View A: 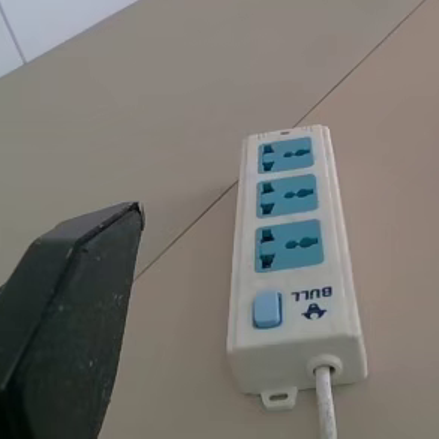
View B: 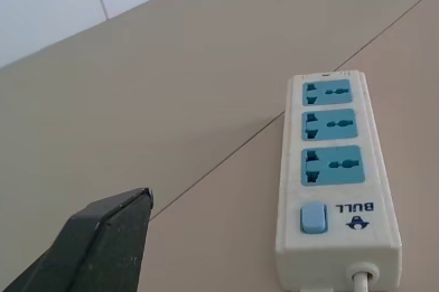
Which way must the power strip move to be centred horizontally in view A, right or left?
left

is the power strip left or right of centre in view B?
right

